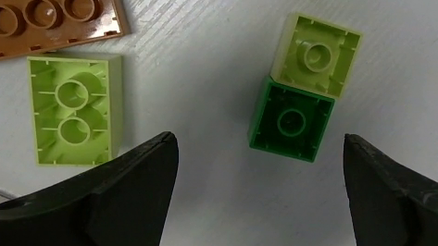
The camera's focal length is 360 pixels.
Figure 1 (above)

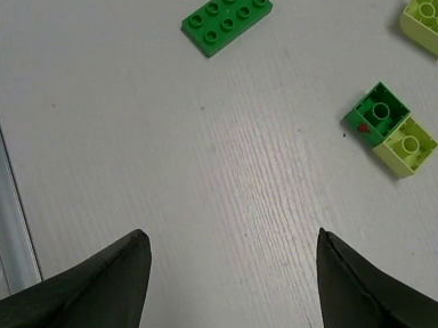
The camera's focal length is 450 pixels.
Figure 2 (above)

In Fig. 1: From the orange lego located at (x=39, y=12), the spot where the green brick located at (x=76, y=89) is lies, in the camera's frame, 1.6cm to the right, 3.3cm down and 0.0cm back.
